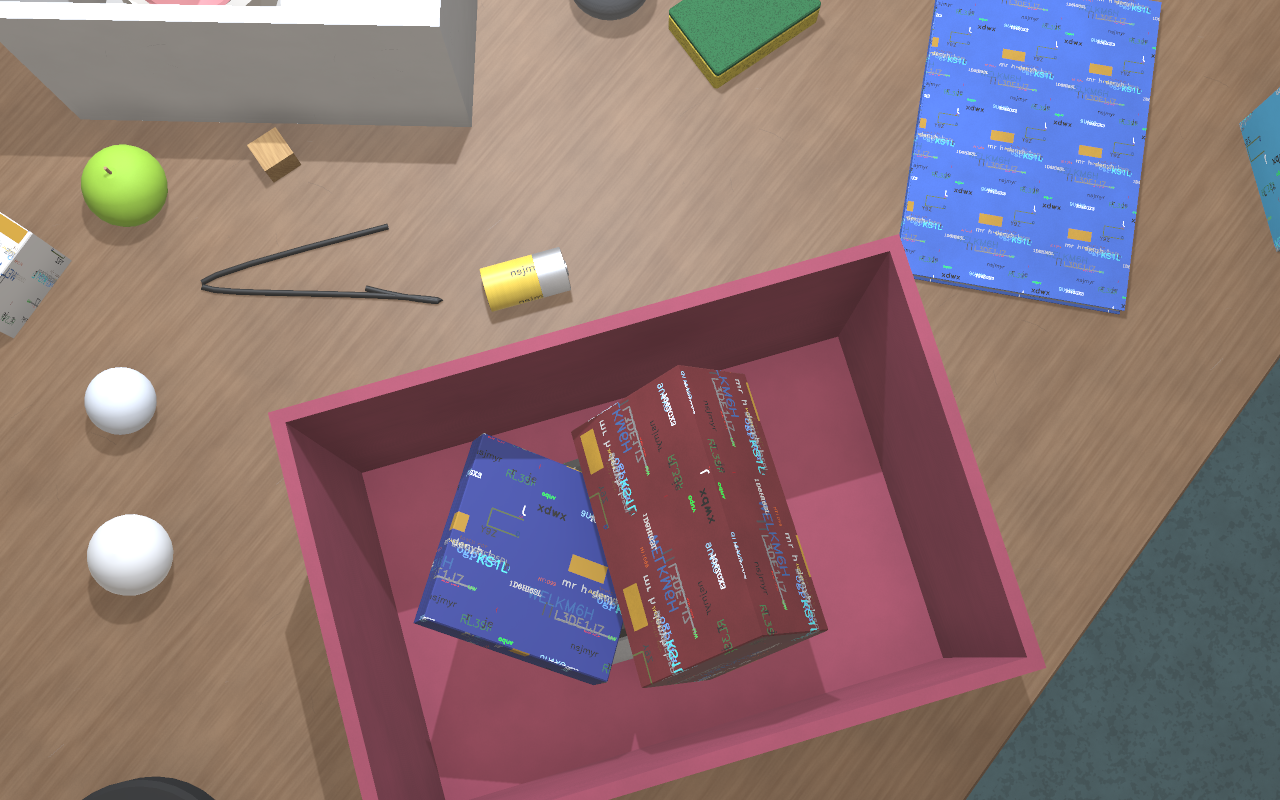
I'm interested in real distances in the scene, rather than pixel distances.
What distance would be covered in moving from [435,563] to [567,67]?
0.421 metres

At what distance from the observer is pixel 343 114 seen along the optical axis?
3.379 ft

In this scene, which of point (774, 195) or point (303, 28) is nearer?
point (303, 28)

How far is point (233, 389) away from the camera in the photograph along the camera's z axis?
3.319 ft

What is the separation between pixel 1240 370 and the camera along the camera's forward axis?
1013 millimetres

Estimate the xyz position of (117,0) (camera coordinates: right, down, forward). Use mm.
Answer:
(-406, -311, 1066)

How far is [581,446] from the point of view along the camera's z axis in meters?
0.864

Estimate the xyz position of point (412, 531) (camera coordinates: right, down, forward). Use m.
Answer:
(-0.164, 0.095, 0.989)

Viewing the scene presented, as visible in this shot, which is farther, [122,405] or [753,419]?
[122,405]

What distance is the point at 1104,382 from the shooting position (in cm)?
101.1

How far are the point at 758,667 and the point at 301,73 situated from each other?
1.728ft

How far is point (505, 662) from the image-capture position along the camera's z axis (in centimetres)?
97.2

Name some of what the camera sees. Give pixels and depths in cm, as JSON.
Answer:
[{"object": "block", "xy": [274, 154], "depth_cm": 101.9}, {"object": "box", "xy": [524, 565], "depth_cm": 85.2}]

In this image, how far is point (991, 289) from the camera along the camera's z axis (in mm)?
1023

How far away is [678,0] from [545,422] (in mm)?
349

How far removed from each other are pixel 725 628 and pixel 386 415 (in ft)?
0.804

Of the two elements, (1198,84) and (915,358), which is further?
(1198,84)

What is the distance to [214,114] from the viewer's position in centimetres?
103.5
